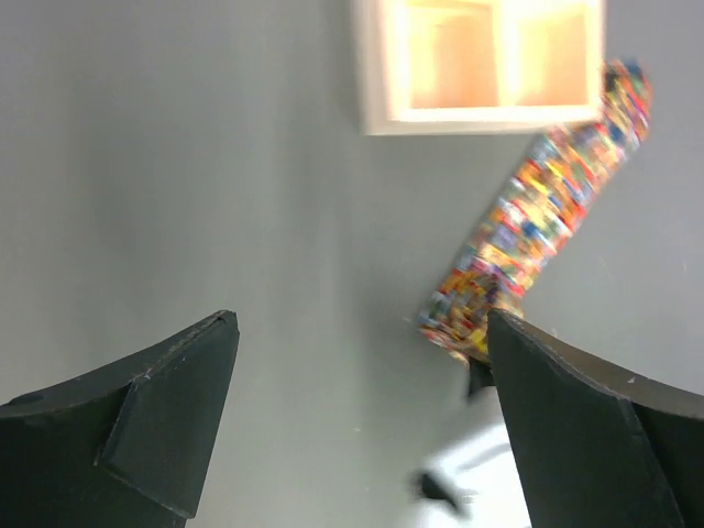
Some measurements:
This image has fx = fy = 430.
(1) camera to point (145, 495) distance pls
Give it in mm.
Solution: about 88 millimeters
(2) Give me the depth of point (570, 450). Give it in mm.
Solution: about 89 millimeters
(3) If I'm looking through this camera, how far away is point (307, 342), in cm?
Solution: about 31.1 centimeters
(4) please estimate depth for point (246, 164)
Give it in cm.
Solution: about 28.3 centimeters
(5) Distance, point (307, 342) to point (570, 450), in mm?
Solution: about 237 millimeters
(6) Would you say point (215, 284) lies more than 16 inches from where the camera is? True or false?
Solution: false
